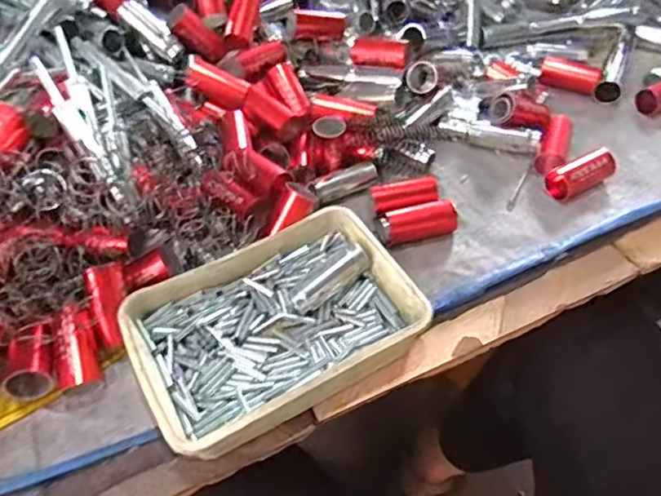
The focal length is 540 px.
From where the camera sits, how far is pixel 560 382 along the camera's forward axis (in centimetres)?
50.2

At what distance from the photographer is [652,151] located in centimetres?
54.3

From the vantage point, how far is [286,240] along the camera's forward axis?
0.454 m

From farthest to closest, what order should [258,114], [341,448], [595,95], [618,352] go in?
[341,448] > [595,95] > [258,114] > [618,352]

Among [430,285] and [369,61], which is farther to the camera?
[369,61]

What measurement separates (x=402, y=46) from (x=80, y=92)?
31.4 centimetres

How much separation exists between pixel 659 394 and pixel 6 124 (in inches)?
23.74

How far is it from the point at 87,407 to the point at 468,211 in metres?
0.359

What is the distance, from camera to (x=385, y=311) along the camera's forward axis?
426 millimetres

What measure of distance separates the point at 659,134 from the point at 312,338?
0.432m

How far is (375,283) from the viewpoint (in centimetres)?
44.2

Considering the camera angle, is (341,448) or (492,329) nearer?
(492,329)

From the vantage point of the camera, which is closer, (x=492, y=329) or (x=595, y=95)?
(x=492, y=329)

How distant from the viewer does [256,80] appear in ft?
1.873

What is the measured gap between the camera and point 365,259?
43.1cm

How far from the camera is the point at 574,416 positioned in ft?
1.631

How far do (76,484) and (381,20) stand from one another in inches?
22.72

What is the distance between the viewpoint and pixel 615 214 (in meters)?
0.488

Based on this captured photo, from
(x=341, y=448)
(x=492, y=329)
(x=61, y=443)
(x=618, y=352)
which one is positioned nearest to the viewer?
(x=61, y=443)

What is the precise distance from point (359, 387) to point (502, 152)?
0.299 metres

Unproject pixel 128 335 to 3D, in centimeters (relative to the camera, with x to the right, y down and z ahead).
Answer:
(-14.5, 6.3, 38.9)

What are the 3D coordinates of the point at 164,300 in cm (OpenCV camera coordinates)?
(-12.9, 4.1, 42.2)

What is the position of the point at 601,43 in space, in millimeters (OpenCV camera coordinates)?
(327, -247, 655)
